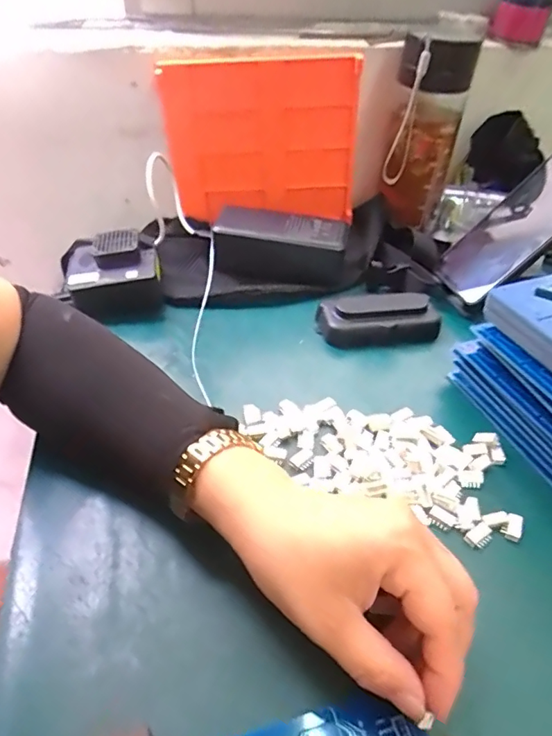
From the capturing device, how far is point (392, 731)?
23.0 cm

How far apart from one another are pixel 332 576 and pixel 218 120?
452 millimetres

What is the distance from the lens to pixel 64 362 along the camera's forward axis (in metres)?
0.34

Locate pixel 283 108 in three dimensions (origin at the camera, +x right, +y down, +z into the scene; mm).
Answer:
(8, -254, 493)

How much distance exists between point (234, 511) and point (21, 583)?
0.13 meters

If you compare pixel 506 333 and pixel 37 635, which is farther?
pixel 506 333

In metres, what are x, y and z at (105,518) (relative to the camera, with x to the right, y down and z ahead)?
(-0.105, 0.093, 0.311)

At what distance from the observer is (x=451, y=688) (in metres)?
0.21

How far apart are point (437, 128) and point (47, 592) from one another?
0.52 meters

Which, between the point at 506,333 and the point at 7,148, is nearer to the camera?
the point at 506,333

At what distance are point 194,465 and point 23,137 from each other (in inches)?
18.61

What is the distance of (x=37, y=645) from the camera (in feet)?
0.84

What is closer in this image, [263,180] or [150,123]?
[150,123]

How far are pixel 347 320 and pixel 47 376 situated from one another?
0.796ft

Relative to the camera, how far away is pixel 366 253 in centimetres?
53.8

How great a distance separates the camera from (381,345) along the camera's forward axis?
44.5 centimetres

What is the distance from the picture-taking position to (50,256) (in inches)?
23.25

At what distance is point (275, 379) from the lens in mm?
423

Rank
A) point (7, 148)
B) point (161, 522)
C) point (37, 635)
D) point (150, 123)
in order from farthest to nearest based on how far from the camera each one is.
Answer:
1. point (7, 148)
2. point (150, 123)
3. point (161, 522)
4. point (37, 635)

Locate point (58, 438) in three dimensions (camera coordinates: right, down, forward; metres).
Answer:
(-0.145, 0.047, 0.335)

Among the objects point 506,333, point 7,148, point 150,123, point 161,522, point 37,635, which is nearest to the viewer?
point 37,635

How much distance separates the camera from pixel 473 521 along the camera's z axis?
1.013 ft

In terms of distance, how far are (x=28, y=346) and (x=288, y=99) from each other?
33.7 cm
